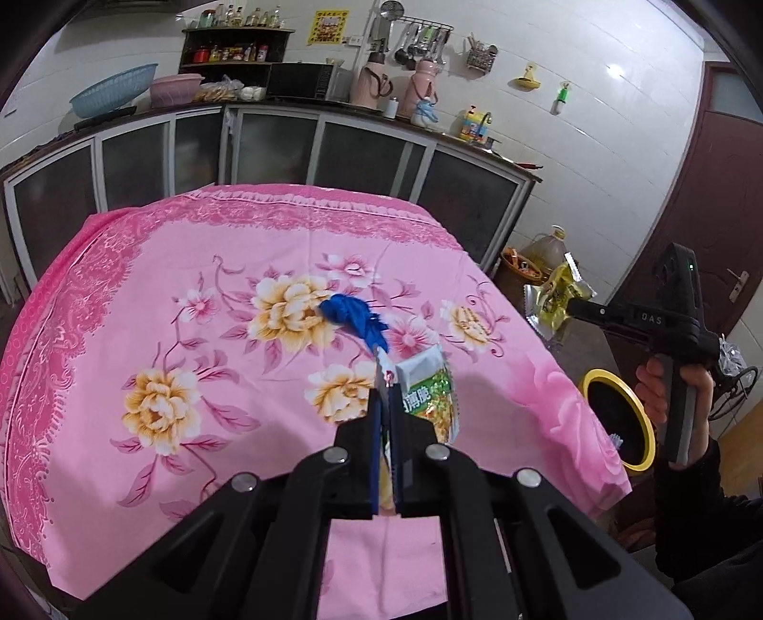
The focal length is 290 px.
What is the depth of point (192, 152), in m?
1.236
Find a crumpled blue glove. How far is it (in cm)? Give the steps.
Pixel: (355, 317)
Endpoints: (329, 298), (387, 340)
Span in the image = sqrt((387 - 329)^2 + (340 - 298)^2) = 72 px
True span ≈ 9.0 cm
Distance from the camera = focal length * true span / span in the image = 290 * 9.0 / 72 = 36.2 cm
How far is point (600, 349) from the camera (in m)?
1.595
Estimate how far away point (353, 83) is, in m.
1.358
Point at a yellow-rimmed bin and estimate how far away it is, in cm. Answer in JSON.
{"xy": [615, 420], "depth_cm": 54.1}
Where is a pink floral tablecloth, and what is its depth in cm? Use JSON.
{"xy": [201, 344], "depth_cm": 28.6}
